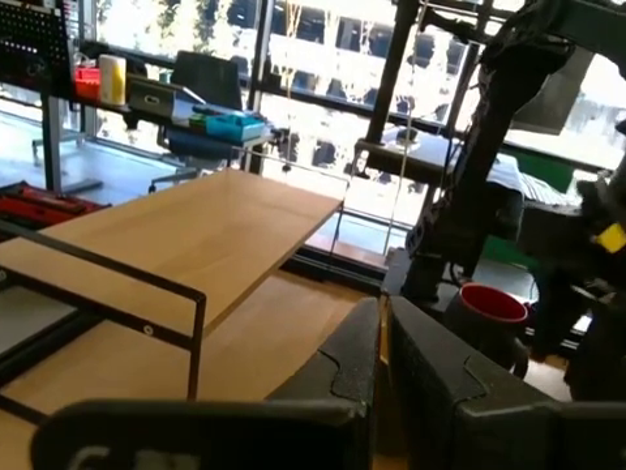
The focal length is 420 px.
How far from the camera would you say the spot at (3, 29) is? Roughly is fine.
Answer: around 209 centimetres
Depth reading at the spot at (472, 367)? Roughly is fine.
Answer: around 7 centimetres
At what distance from the camera does the spot at (493, 380) appear? Roughly is fine.
Answer: around 6 centimetres
What's the camera depth reading for the spot at (299, 357)? Roughly is fine.
Answer: around 53 centimetres
